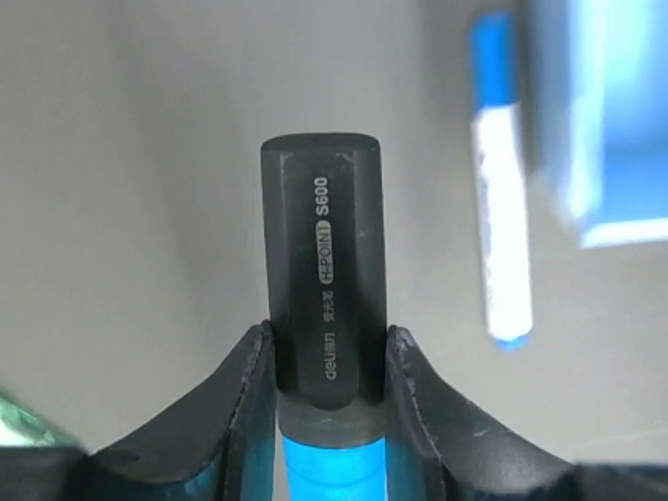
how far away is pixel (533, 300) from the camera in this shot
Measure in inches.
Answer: Maybe 9.6 inches.
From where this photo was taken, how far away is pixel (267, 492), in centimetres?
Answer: That's 11.5 centimetres.
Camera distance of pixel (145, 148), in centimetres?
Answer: Its depth is about 23.3 centimetres.
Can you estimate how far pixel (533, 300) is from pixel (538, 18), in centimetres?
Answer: Around 10.5 centimetres.
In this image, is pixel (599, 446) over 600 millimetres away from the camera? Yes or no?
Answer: no
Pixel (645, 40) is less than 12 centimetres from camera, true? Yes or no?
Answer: no
